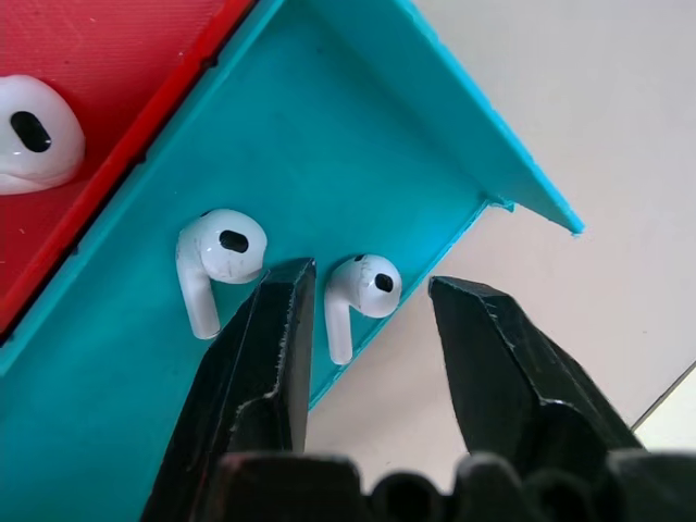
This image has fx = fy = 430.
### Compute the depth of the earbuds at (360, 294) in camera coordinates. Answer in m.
0.102m

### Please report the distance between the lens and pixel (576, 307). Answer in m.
0.144m

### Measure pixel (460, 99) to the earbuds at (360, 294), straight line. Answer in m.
0.048m

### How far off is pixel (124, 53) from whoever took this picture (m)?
0.079m

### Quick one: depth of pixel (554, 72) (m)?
0.110m

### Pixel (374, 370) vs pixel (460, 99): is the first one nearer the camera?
nope

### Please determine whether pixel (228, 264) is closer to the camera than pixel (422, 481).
nope

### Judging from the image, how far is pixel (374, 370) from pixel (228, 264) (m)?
0.056m

